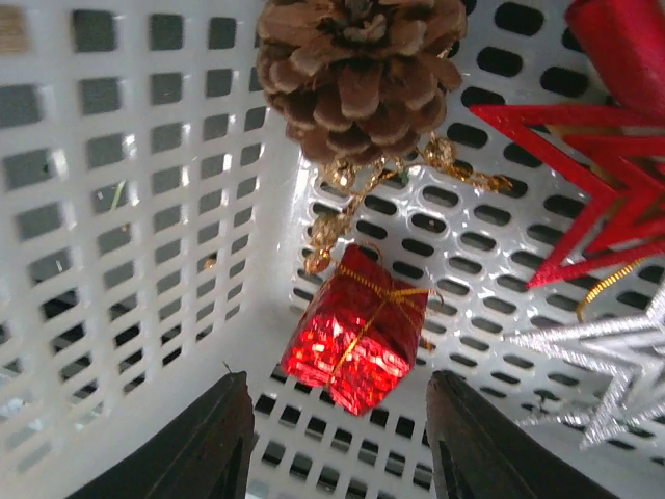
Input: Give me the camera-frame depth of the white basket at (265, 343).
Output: about 6.4 in
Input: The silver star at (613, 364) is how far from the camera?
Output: about 4.5 in
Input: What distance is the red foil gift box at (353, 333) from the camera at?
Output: about 4.3 in
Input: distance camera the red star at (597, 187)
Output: about 3.6 in
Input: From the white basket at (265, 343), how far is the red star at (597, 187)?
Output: about 4.8 in
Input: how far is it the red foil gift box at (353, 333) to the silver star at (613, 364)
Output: about 3.0 in
